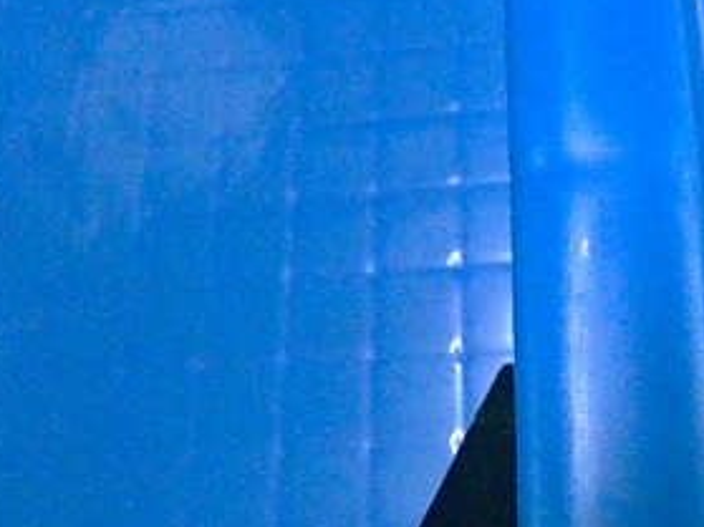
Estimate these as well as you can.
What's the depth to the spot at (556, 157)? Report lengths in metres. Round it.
Approx. 0.08m

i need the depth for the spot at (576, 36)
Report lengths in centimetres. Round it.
Approx. 8cm

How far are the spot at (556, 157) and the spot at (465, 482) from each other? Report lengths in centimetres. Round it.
Approx. 3cm

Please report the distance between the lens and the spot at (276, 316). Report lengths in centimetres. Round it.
Approx. 26cm

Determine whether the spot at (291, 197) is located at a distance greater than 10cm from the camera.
Yes

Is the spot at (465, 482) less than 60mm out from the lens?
No

